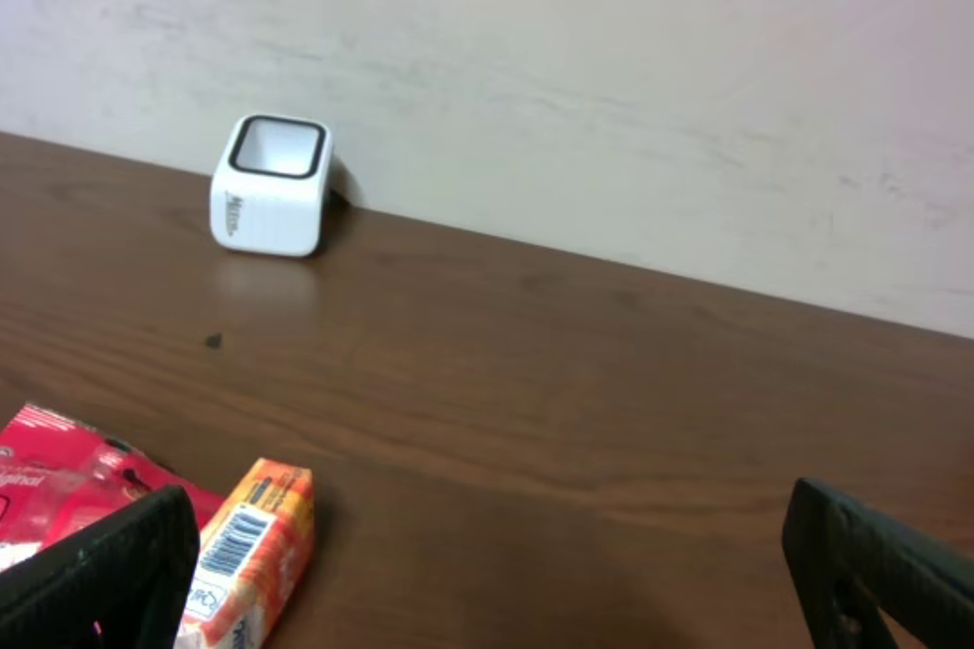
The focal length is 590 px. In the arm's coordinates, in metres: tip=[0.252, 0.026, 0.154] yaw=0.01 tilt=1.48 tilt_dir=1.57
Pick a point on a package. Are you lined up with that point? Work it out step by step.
Package: at (60, 475)
Going straight down, the gripper lands: below the picture
Error right in the picture: about -0.155 m
Error up in the picture: about 0.107 m
Picture right, in the arm's axes = (cos(yaw), sin(yaw)) = (cos(0.01), sin(0.01)) = (1.000, 0.010)
Picture up, in the arm's axes = (-sin(yaw), cos(yaw)) = (-0.010, 1.000)
Move = error right * picture right + error up * picture up = -0.155 * (1.000, 0.010) + 0.107 * (-0.010, 1.000) = (-0.156, 0.105) m
New position = tip + move = (0.252, 0.026) + (-0.156, 0.105) = (0.096, 0.131) m
Length of the move = sqrt((-0.156)^2 + 0.105^2) = 0.188 m
Lined up (within 0.02 m)? 0.188 >= 0.02, so no
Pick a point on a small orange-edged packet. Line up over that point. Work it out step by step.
Small orange-edged packet: at (260, 529)
Going straight down, the gripper lands: below the picture
Error right in the picture: about -0.067 m
Error up in the picture: about 0.084 m
Picture right, in the arm's axes = (cos(yaw), sin(yaw)) = (cos(0.01), sin(0.01)) = (1.000, 0.010)
Picture up, in the arm's axes = (-sin(yaw), cos(yaw)) = (-0.010, 1.000)
Move = error right * picture right + error up * picture up = -0.067 * (1.000, 0.010) + 0.084 * (-0.010, 1.000) = (-0.068, 0.083) m
New position = tip + move = (0.252, 0.026) + (-0.068, 0.083) = (0.184, 0.109) m
Length of the move = sqrt((-0.068)^2 + 0.083^2) = 0.107 m
Lined up before moving (within 0.02 m)? 0.107 >= 0.02, so no
